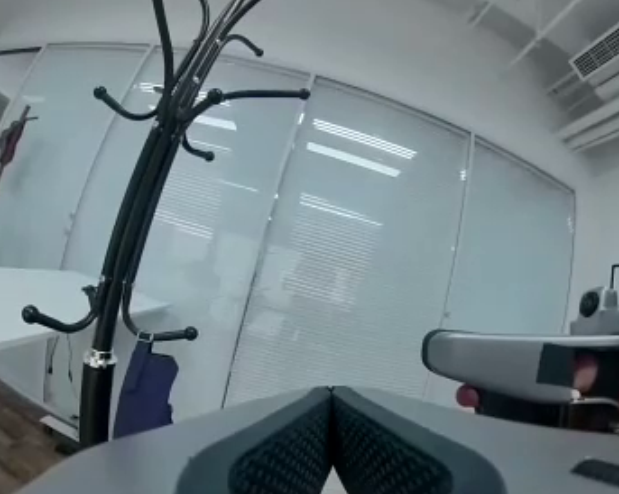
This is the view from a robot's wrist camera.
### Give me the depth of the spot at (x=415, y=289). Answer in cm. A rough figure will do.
Depth: 139 cm.

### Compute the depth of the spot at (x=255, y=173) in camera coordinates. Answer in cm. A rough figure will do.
It's roughly 142 cm from the lens.

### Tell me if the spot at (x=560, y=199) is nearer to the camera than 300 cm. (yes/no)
yes

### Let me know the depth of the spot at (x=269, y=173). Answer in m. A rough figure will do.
Somewhere near 1.43 m.

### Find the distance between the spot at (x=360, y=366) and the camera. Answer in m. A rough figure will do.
Depth: 1.34 m.

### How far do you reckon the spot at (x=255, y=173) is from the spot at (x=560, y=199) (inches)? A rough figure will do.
84 in

